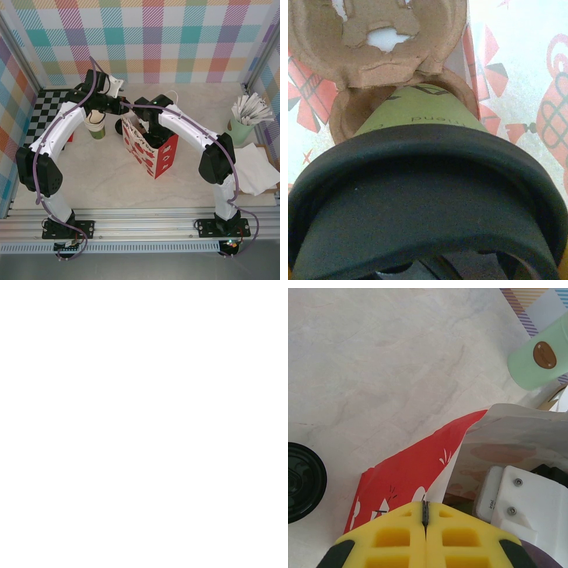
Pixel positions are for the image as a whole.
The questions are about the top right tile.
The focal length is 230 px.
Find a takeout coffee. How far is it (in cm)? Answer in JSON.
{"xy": [422, 175], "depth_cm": 5.8}
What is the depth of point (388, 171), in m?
0.06
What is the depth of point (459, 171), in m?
0.06
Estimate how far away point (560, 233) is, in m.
0.07
